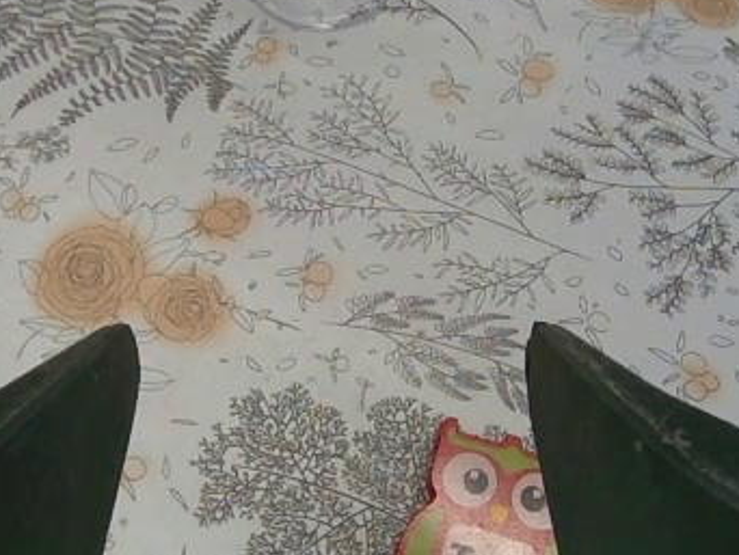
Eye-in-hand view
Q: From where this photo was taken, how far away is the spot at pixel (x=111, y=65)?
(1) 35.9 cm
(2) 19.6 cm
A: (1) 35.9 cm
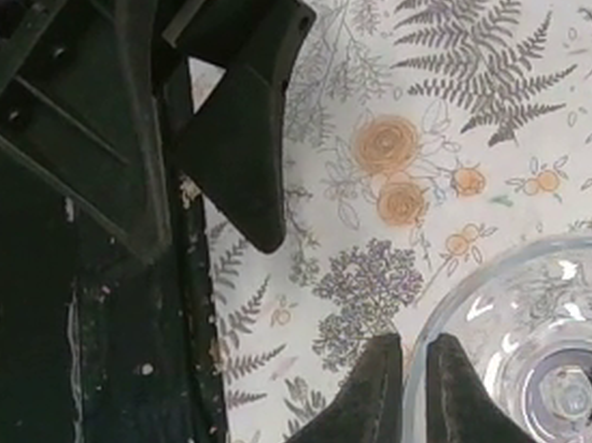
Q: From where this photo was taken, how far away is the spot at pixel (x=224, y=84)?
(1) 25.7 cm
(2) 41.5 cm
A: (2) 41.5 cm
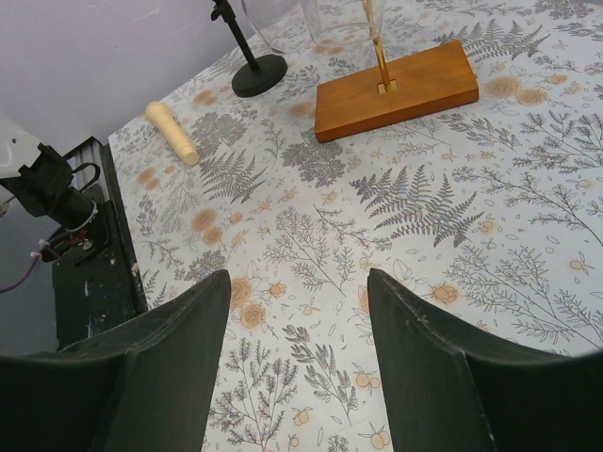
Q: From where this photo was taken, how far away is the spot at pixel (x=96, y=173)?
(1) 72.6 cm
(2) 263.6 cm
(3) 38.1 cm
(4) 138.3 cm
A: (1) 72.6 cm
